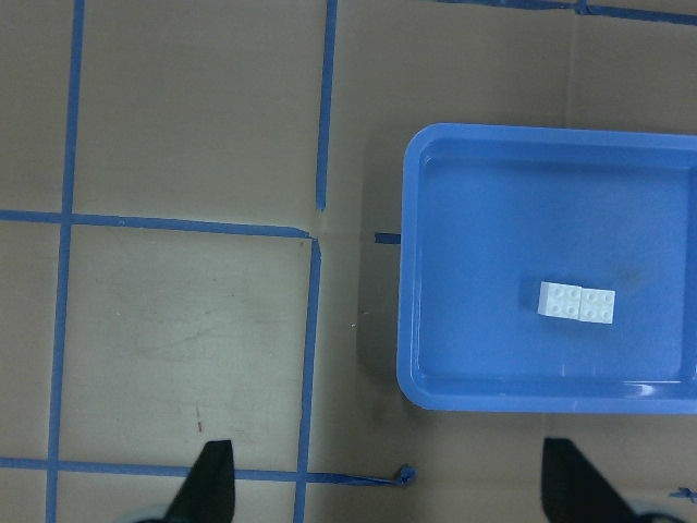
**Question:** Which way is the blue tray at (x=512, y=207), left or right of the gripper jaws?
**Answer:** right

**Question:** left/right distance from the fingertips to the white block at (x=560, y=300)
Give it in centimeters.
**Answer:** 18.7 cm right

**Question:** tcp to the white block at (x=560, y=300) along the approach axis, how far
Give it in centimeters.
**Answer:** about 33.0 cm

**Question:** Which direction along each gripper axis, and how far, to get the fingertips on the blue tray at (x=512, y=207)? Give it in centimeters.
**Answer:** 14.6 cm right, then 7.4 cm up, then 35.7 cm forward

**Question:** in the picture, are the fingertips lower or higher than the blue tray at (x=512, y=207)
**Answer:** lower

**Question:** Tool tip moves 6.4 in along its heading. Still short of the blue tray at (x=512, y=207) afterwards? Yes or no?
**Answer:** yes

